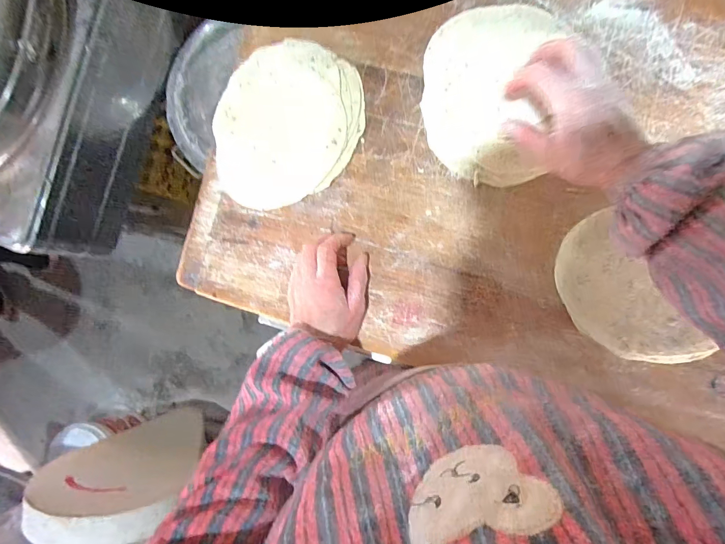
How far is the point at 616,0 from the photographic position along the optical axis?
1.292 ft

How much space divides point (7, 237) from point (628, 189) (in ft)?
2.990

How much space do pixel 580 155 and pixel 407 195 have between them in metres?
0.172

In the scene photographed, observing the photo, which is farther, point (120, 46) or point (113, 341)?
point (113, 341)

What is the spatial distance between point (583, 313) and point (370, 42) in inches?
14.72

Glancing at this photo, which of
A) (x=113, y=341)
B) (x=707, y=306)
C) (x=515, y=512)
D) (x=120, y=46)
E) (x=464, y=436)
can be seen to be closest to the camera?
(x=515, y=512)

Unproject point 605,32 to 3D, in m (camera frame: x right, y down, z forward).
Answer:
(0.249, -0.246, 0.394)

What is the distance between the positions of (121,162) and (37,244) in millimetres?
227

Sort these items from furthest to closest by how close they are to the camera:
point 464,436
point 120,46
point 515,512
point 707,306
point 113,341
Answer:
point 113,341 > point 120,46 > point 707,306 > point 464,436 > point 515,512

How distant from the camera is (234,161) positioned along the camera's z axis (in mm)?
446

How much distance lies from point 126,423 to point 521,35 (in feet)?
5.286

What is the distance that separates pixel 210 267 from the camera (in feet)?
1.504

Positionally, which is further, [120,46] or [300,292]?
[120,46]

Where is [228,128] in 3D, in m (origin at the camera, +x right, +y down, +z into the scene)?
(-0.154, -0.164, 0.439)

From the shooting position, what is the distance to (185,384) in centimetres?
146.8

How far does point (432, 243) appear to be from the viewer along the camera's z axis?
41.7 centimetres

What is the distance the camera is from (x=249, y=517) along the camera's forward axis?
0.260 meters

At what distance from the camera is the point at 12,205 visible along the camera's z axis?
2.228 feet

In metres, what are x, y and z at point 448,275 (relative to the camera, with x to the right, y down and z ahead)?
(0.093, 0.004, 0.413)

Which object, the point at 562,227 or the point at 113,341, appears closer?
the point at 562,227

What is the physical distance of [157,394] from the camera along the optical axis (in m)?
1.483

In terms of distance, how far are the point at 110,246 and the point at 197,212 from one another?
1.880 ft

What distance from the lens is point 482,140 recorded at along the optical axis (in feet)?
1.288
